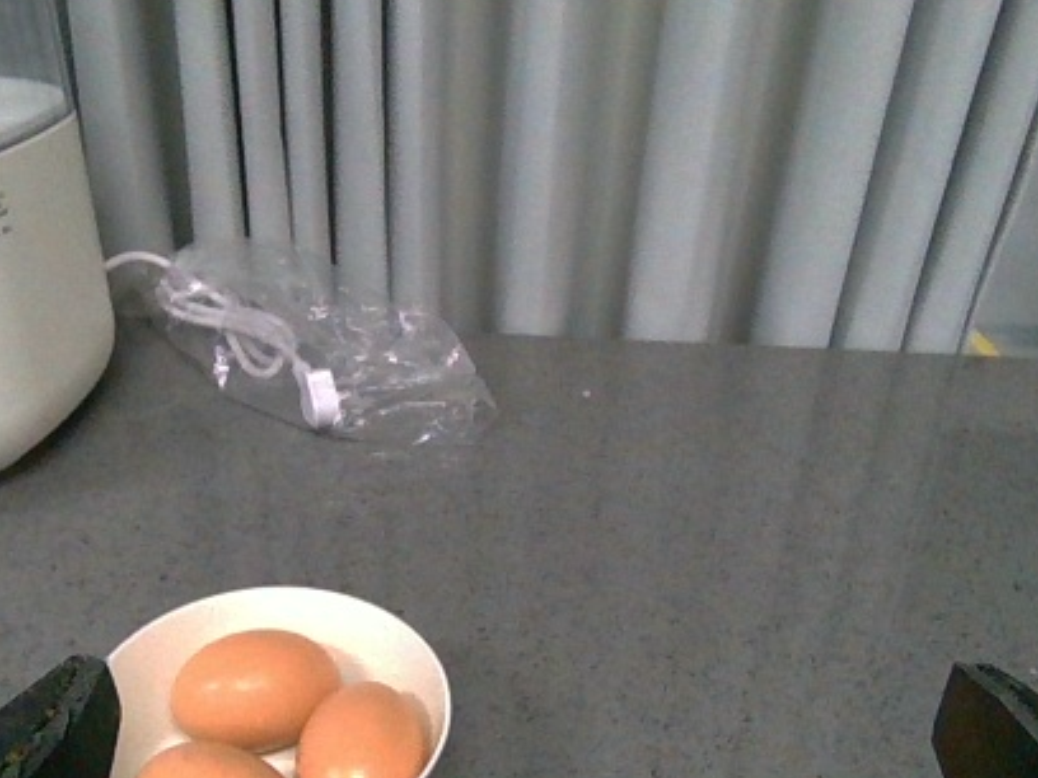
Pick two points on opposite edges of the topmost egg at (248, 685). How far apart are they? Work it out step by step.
Real size ≈ 4.9 cm
Edges: (181, 670), (317, 702)
Apparent size = √((317 - 181)² + (702 - 670)²) = 140 px
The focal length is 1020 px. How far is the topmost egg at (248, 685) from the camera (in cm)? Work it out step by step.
Depth = focal length · real size / apparent size = 1020 · 4.9 / 140 = 35.7 cm
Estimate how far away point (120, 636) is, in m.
0.419
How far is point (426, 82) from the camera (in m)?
0.612
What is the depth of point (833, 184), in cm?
63.9
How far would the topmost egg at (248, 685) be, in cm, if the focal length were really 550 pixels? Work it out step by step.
Depth = focal length · real size / apparent size = 550 · 4.9 / 140 = 19.2 cm
